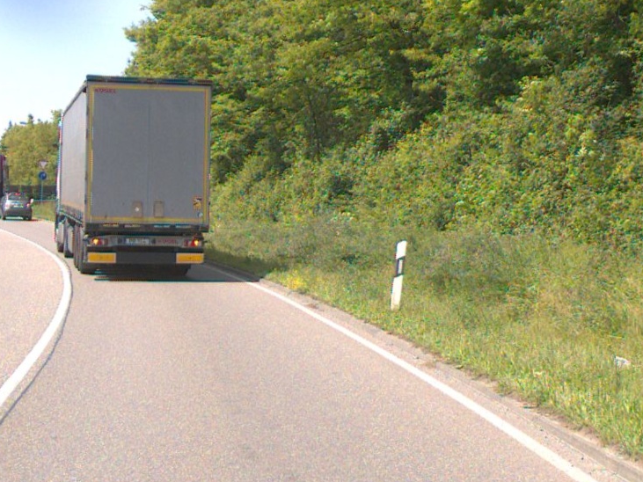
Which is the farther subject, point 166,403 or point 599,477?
point 166,403

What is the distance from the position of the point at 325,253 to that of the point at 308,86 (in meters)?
13.6

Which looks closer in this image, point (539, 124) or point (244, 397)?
point (244, 397)

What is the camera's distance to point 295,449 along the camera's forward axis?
29.5ft

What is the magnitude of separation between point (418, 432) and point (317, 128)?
3544 centimetres

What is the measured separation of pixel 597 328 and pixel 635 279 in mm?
1607

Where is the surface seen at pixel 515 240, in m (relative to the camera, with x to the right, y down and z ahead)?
(2.97, 0.00, 21.91)

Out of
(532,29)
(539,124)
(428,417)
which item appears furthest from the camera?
(532,29)

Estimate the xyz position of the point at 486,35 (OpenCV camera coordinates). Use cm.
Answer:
(336, -398, 2889)

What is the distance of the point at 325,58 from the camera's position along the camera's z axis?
45.1 m

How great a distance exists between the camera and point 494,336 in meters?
14.8

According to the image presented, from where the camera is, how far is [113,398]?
11.4m

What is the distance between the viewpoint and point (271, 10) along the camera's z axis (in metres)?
46.5

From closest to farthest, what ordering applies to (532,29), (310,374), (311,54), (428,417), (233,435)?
(233,435), (428,417), (310,374), (532,29), (311,54)

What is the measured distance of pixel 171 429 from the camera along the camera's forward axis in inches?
385

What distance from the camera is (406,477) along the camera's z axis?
8.20 metres

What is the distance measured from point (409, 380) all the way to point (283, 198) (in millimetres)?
34493

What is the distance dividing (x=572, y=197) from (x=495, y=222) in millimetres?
3163

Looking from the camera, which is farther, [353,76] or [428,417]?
[353,76]

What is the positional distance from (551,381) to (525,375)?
2.11 ft

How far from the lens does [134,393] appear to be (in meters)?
11.7

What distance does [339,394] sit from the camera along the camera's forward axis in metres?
11.9

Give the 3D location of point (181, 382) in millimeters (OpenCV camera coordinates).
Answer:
(-1232, 1180, 12482)
